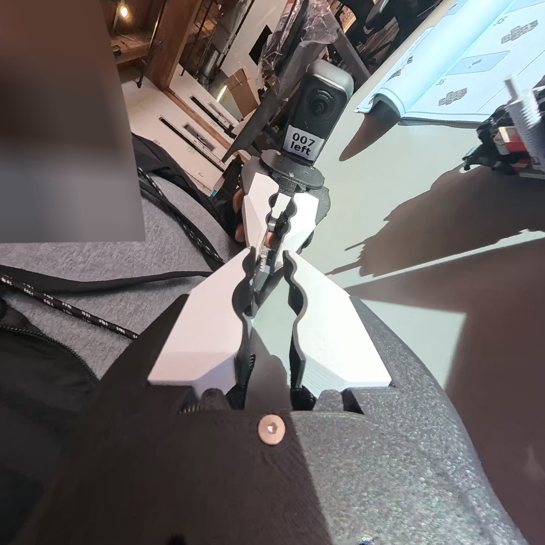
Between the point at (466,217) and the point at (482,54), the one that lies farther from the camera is the point at (482,54).
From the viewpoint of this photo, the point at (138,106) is 4670 mm away.
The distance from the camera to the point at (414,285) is 149 mm.
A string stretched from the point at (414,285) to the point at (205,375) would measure 141 mm.
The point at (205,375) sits 65 mm from the camera.
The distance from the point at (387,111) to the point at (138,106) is 6125 mm.
